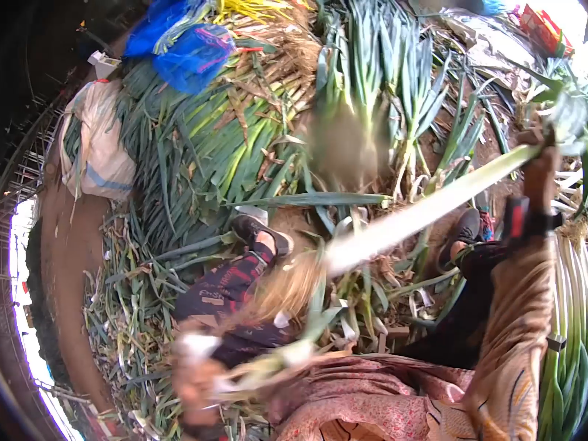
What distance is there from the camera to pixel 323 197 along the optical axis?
2.470 feet

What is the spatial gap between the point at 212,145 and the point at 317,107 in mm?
408

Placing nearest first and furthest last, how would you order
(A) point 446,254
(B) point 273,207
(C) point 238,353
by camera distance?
(C) point 238,353 < (A) point 446,254 < (B) point 273,207

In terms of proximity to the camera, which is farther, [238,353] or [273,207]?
[273,207]

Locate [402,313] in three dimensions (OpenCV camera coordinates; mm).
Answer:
(350, 308, 637)

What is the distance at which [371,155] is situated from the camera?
0.71 meters

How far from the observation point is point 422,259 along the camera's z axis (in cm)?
63.8

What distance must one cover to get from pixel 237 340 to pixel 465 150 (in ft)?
2.90

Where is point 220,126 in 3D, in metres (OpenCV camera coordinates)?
(-0.275, -0.344, 0.753)

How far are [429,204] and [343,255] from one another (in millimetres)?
120

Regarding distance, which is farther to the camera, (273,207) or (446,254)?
(273,207)

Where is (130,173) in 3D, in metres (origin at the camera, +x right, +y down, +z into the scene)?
(-0.954, -0.262, 1.039)

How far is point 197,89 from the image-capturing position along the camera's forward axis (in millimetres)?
689

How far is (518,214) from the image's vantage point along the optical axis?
0.17m

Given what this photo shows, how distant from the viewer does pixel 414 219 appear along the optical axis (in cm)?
23.4

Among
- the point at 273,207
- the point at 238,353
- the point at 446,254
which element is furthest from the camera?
the point at 273,207

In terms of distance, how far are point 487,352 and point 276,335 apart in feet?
1.28

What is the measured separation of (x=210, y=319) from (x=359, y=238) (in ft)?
1.02

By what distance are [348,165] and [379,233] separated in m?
0.55

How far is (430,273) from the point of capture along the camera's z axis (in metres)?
0.62

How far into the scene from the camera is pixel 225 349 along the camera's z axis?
0.37 m

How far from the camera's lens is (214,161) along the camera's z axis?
777mm
